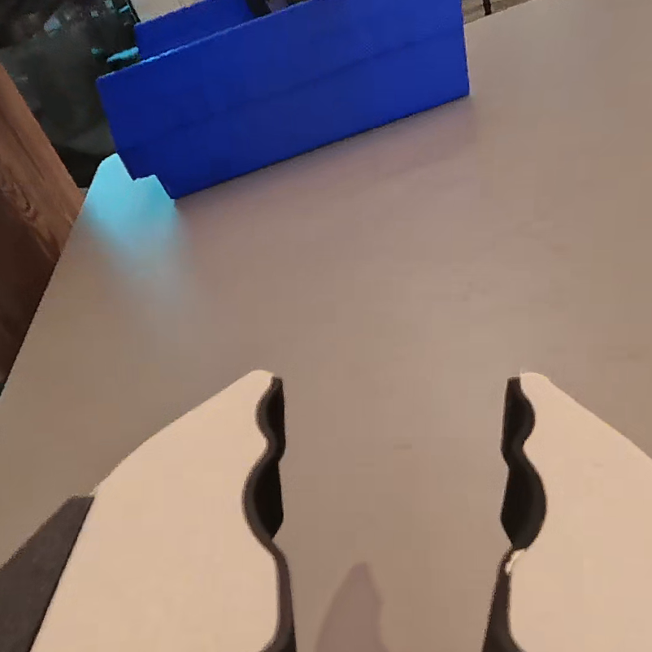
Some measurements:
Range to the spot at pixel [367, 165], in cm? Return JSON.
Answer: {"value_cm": 51.7}
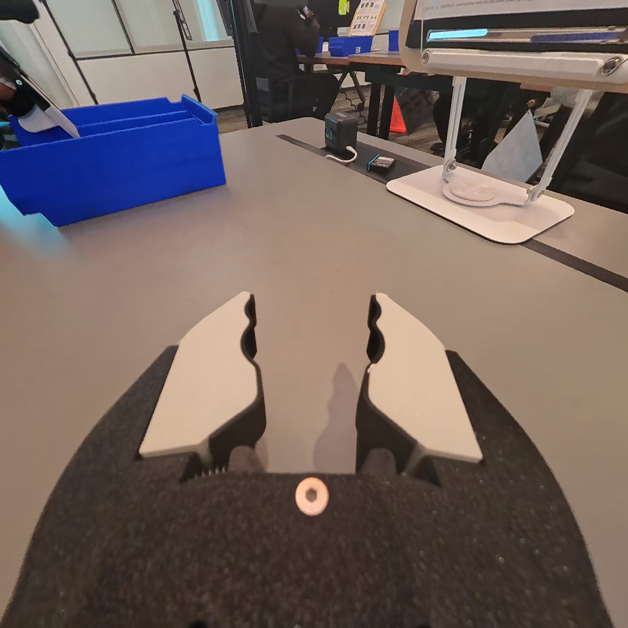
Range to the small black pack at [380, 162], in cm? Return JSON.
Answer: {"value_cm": 48.7}
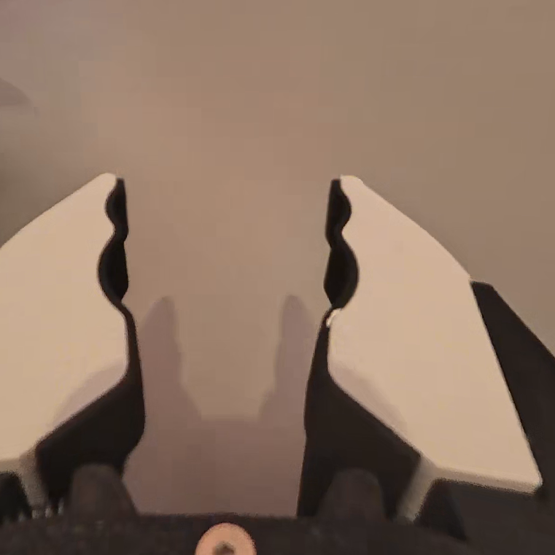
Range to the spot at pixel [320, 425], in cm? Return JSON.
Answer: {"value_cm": 8.1}
